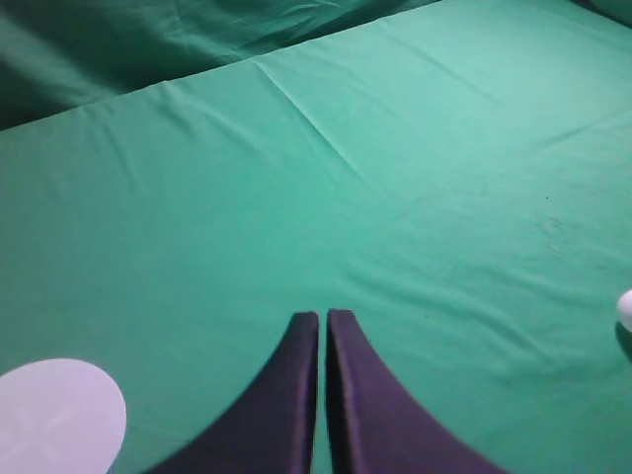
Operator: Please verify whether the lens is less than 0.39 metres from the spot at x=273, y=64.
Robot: no
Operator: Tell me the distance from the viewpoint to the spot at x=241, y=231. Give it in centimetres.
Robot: 49.0 centimetres
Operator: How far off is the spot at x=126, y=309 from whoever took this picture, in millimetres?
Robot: 430 millimetres
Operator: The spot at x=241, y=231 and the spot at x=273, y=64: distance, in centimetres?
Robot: 31.1 centimetres
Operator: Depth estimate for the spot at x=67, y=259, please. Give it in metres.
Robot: 0.468 metres
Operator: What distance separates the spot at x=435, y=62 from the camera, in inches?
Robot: 27.3 inches
